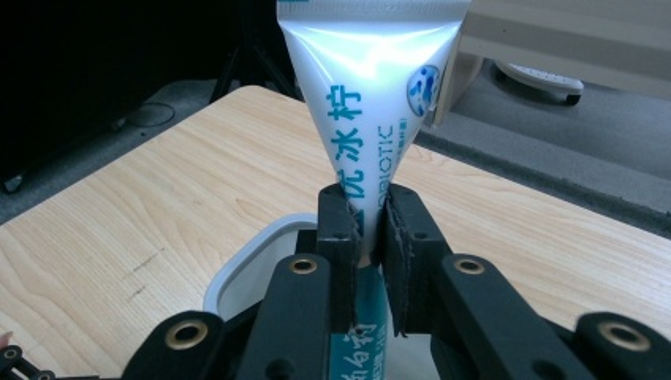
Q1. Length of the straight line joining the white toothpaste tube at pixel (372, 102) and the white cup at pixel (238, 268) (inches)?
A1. 4.6 in

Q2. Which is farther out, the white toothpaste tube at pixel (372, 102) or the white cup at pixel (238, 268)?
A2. the white cup

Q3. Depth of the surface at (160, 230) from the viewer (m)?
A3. 0.319 m

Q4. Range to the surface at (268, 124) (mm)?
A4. 439 mm

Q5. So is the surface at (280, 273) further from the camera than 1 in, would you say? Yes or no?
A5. yes

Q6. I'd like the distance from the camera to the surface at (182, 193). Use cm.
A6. 35.2 cm

